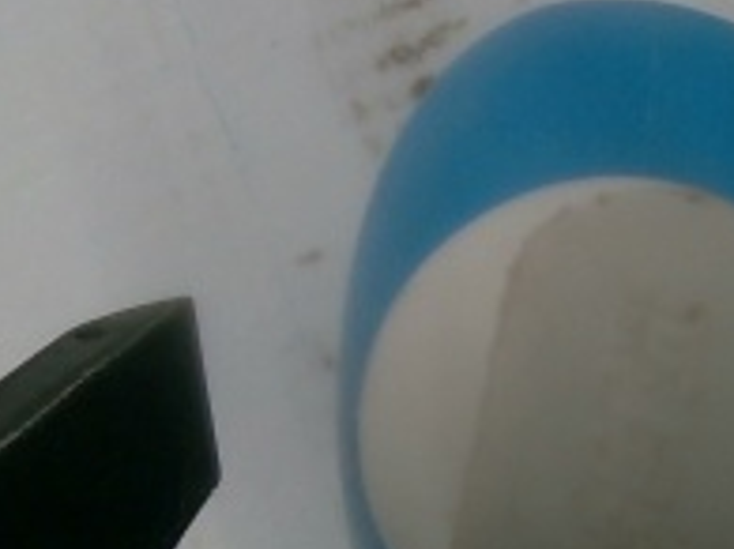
the spot at pixel [348, 54] range from camera ... 242mm
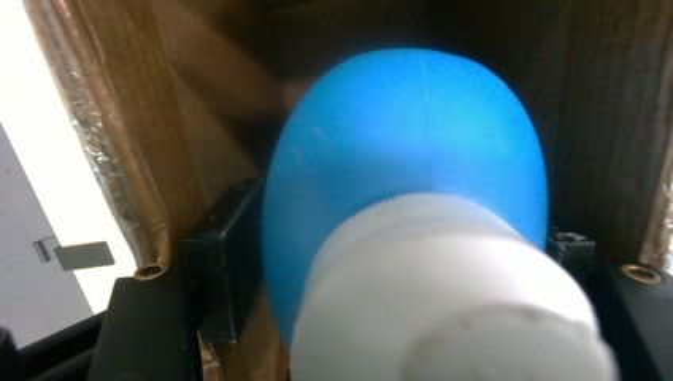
the spot at pixel [84, 184] range from camera ... 263mm
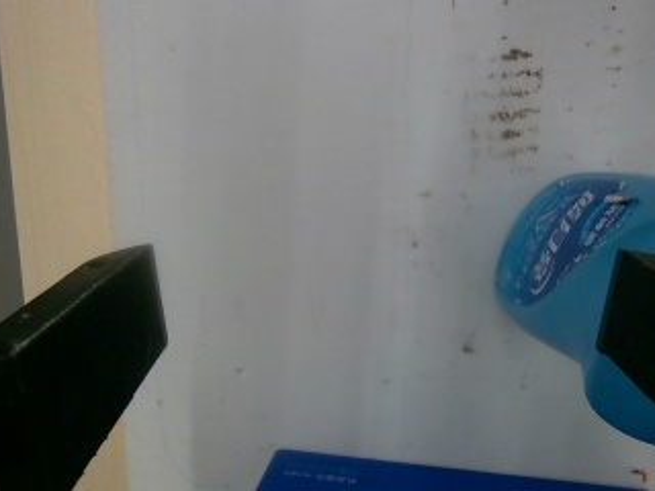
the spot at pixel [457, 326] range from camera ... 284mm
